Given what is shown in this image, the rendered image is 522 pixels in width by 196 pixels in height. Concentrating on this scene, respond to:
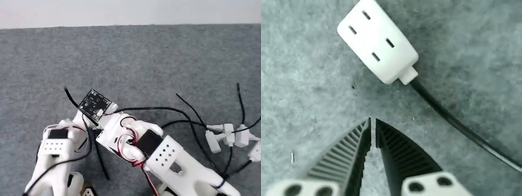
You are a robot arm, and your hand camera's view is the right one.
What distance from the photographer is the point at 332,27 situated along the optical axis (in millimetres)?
135

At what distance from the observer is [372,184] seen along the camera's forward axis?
0.487ft

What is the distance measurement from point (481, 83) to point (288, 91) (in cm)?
14.5

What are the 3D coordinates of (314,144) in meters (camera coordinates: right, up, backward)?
(-0.062, -0.038, -0.152)

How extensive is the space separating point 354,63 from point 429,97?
0.059 meters

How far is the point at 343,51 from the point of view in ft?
0.447

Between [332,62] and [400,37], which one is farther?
[332,62]

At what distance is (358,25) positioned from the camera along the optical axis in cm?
11.9

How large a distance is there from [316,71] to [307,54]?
0.048 ft

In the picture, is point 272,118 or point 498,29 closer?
point 498,29

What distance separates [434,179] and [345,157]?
0.044m

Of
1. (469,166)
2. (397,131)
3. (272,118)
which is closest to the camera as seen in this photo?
(397,131)

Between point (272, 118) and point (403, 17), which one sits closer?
point (403, 17)

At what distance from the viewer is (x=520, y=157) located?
12.8 centimetres

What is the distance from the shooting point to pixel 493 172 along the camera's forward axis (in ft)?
0.433

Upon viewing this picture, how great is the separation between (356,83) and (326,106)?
0.031 metres

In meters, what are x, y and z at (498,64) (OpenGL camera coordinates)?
(0.071, 0.022, -0.122)

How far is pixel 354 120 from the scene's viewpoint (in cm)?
14.3

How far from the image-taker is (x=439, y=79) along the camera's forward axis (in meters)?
0.129

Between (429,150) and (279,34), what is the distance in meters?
0.145

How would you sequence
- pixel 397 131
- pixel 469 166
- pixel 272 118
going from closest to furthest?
1. pixel 397 131
2. pixel 469 166
3. pixel 272 118

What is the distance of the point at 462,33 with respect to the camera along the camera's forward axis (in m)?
0.122

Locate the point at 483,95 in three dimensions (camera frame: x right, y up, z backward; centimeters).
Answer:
(6.3, 0.1, -12.6)
